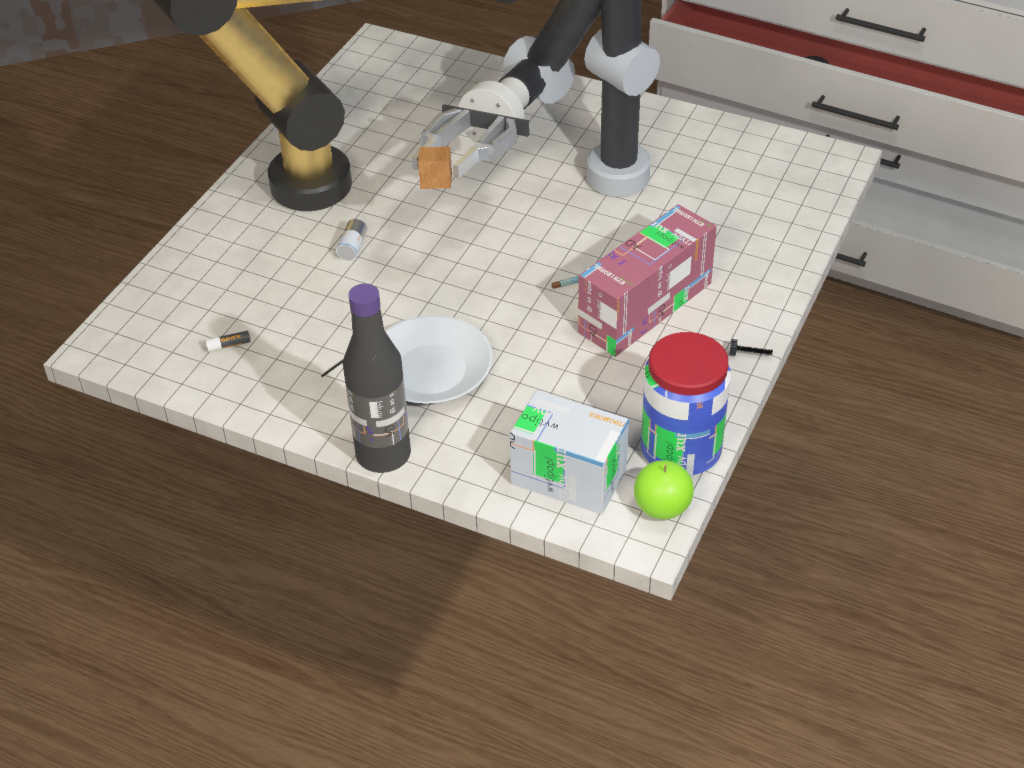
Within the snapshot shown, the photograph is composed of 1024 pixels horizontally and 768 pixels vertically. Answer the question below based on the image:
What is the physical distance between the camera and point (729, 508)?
110.69 inches

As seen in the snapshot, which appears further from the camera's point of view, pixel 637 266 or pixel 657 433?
pixel 637 266

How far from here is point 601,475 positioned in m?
1.553

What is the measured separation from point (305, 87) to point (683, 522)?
706mm

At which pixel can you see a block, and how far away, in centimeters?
[435,167], 171.4 centimeters

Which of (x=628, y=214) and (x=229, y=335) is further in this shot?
(x=628, y=214)

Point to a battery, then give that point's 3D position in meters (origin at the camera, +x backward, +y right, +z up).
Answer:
[228,340], at (-1.773, -0.326, 0.050)

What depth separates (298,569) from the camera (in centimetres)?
273.6

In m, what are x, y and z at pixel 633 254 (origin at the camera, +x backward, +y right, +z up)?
(-1.743, 0.137, 0.146)

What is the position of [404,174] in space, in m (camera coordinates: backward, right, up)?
(-2.000, -0.139, 0.272)

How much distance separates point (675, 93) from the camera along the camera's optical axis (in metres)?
3.108

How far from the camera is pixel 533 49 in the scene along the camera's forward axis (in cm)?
189.1

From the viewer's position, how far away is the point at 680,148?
2.025m

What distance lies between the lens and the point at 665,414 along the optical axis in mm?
1566

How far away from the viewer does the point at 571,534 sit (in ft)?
5.183

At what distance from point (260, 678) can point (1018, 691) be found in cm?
125.2

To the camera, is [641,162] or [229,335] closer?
[229,335]

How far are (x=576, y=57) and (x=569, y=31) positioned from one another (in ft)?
6.678

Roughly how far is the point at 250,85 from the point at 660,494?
0.703 m
